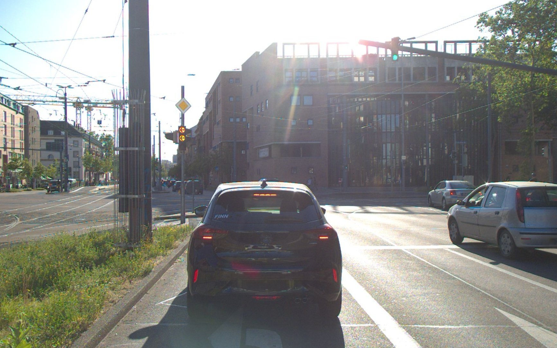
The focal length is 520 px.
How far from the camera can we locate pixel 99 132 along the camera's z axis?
3850cm

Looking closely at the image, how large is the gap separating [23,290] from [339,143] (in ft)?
227

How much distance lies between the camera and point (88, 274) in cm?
714

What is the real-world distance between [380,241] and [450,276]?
4671 mm

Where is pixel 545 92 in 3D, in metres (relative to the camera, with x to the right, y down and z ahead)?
(24.13, -7.05, 47.33)

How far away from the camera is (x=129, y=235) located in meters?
12.3

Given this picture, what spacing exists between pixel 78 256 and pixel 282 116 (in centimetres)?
6614

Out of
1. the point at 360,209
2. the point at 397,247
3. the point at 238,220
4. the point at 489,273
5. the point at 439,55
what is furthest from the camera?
the point at 360,209

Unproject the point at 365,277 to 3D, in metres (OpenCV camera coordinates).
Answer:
(1.35, 1.53, 8.09)

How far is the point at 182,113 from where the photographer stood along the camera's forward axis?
18.1 m

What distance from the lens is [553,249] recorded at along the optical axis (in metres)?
9.45

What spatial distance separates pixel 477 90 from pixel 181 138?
153 feet

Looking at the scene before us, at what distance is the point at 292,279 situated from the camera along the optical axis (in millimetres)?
5355

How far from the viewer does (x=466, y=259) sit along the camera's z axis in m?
10.1

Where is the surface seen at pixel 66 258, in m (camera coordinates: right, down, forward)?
(-4.03, 1.53, 9.84)

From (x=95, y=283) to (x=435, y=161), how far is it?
226 feet

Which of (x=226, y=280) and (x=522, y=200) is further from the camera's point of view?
(x=522, y=200)

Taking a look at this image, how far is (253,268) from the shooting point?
16.9 ft

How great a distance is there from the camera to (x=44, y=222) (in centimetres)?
2068

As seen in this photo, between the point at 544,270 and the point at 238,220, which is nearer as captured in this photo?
the point at 238,220

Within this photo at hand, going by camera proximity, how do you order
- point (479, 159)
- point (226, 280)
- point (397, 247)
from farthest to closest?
point (479, 159)
point (397, 247)
point (226, 280)

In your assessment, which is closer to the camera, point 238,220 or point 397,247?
point 238,220

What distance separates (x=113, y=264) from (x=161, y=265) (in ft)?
2.80
